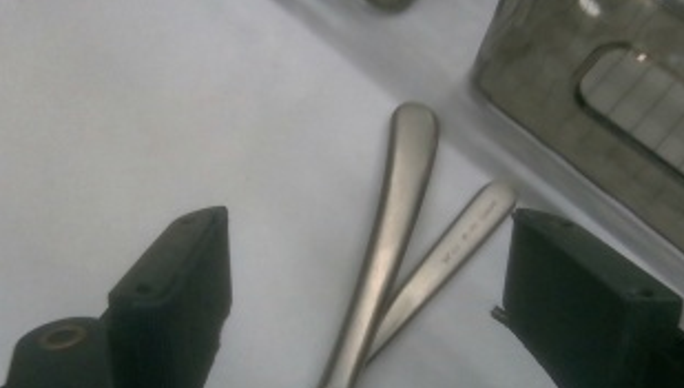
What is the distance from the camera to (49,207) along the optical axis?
17.7 centimetres

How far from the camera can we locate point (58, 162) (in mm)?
182

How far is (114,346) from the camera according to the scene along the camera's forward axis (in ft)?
0.213

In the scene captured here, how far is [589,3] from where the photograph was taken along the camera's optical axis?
0.402 feet

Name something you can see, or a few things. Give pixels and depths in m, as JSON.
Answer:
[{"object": "fork handle", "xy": [403, 187], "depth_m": 0.175}, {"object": "knife handle", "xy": [454, 242], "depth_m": 0.171}]

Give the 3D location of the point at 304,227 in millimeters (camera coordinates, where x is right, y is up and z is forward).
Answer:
(-14, -12, 175)

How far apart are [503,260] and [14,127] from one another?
0.637 ft

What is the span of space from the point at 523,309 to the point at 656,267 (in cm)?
10.7

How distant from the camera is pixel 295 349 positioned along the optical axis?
0.162 meters

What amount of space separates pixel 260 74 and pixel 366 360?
4.57 inches

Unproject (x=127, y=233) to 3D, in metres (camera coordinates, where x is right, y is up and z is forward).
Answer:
(-0.079, -0.015, 0.174)

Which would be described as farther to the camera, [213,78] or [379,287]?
[213,78]

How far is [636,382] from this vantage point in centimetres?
7.0

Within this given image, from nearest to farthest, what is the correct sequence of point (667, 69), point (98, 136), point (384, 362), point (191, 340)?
point (191, 340)
point (667, 69)
point (384, 362)
point (98, 136)

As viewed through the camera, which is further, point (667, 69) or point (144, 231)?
point (144, 231)

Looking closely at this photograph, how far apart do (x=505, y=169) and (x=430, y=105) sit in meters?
0.037

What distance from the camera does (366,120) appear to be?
18.7 cm

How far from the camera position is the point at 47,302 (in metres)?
0.166
